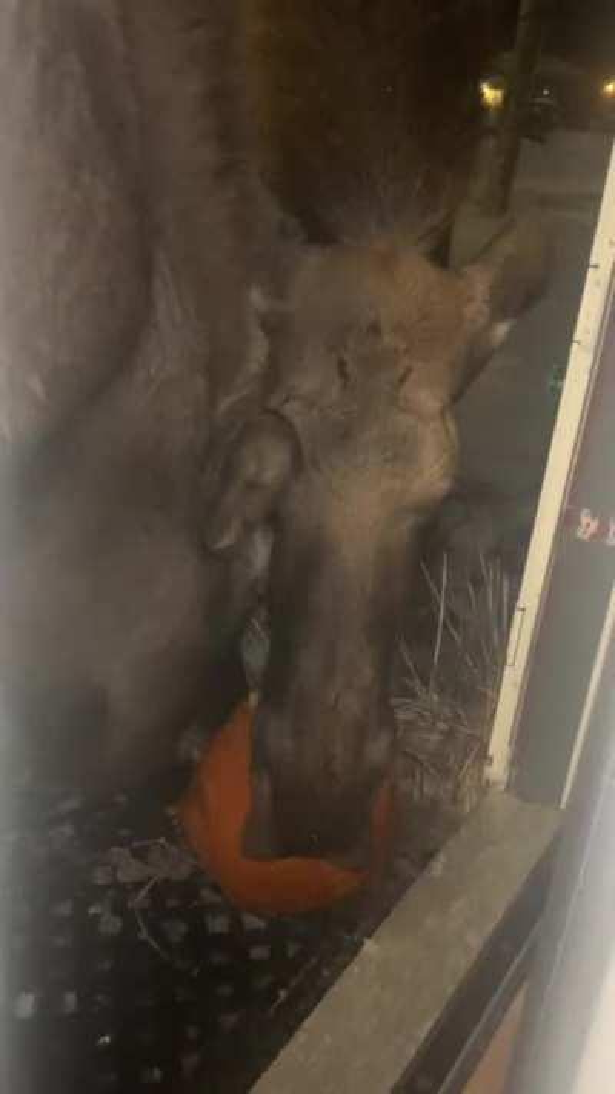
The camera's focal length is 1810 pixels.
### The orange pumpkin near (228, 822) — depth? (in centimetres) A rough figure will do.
263 centimetres

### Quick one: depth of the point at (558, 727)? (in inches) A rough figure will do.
105 inches

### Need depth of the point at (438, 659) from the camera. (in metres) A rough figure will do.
3.02 metres

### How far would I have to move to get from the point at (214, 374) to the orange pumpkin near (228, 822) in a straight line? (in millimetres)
674 millimetres

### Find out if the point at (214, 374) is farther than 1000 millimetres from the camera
yes

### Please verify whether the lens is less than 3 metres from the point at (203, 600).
yes

